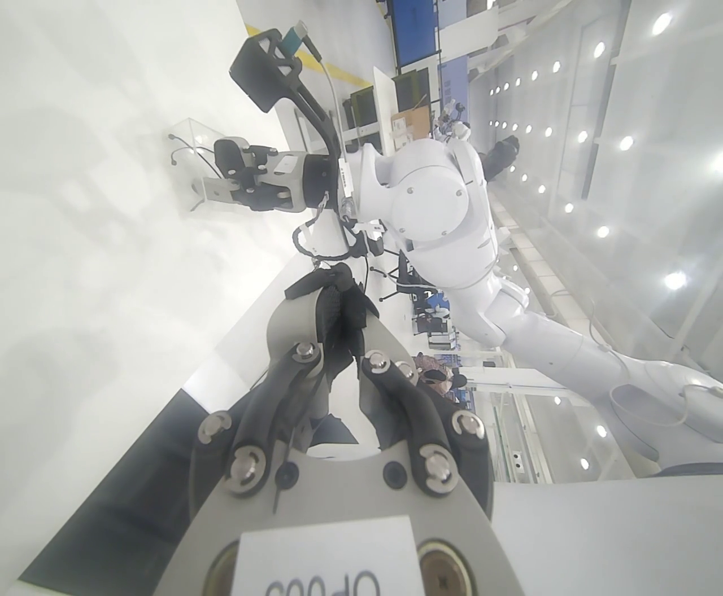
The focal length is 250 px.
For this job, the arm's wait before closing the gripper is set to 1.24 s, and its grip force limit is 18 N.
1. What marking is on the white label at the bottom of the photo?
It has dark printed characters that are partly cut off by the photo's edge.
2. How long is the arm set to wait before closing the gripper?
The arm is set to wait 1.24 s before closing the gripper.
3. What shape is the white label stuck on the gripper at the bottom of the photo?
Rectangular
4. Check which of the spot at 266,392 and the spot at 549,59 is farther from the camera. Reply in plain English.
Comparing the spot at 549,59 and the spot at 266,392, the more distant object is the spot at 549,59.
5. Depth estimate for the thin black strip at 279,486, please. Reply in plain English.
From the viewpoint of this photo, the thin black strip at 279,486 is 6 cm away.
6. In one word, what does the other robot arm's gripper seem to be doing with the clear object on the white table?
Grasping
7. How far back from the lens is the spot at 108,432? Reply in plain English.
The spot at 108,432 sits 22 cm from the camera.
